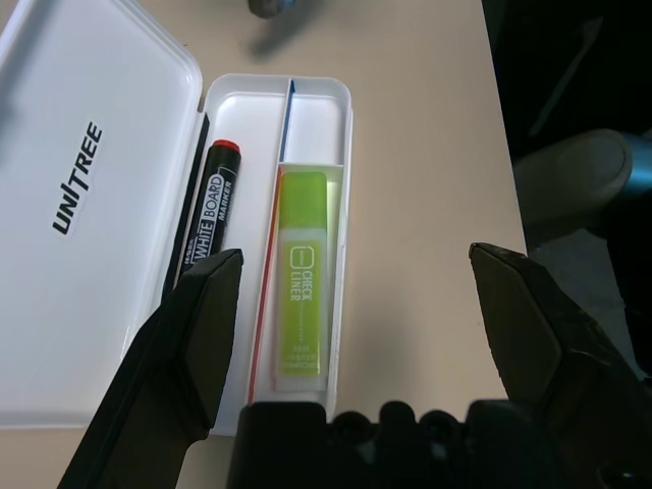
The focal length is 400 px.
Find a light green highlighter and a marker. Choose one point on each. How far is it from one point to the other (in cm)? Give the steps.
Light green highlighter: pixel (302, 325), depth ~ 18.8 cm
Marker: pixel (211, 208), depth ~ 20.4 cm
Difference across the image ~ 7.3 cm
Depth difference = 20.4 - 18.8 = 1.6 cm
Distance = sqrt(difference across the image**2 + depth difference**2) = sqrt(7.3**2 + 1.6**2) = 7.5 cm
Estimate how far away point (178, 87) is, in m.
0.225
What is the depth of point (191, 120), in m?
0.228
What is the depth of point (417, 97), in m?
0.252
